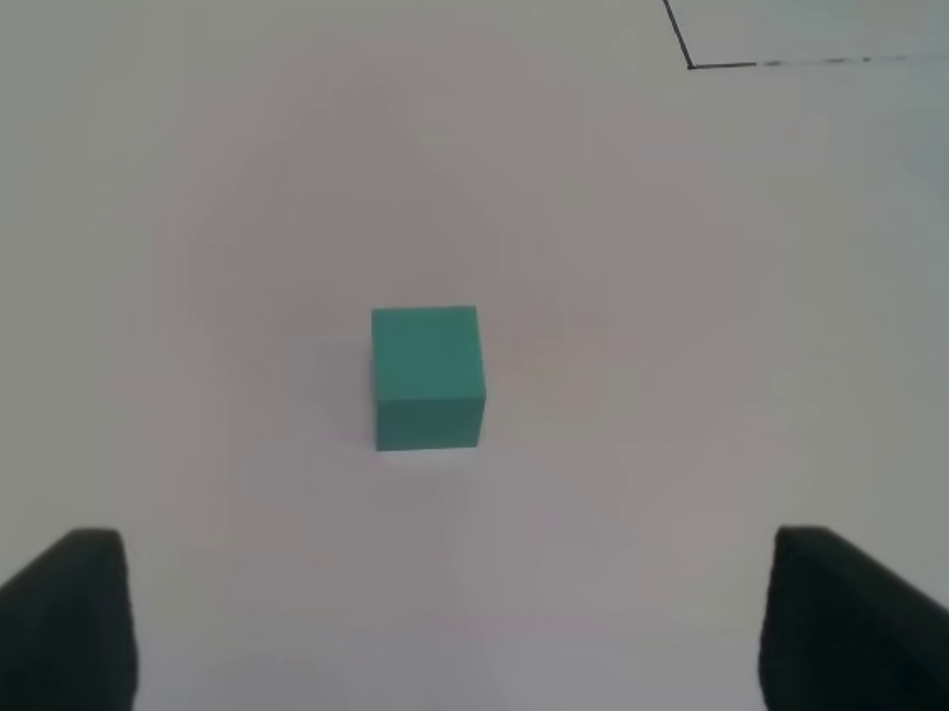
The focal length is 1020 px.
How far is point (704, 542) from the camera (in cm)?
33.9
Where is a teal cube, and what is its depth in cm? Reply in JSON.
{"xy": [428, 348], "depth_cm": 33.7}
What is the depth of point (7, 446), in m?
0.356
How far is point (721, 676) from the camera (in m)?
0.314
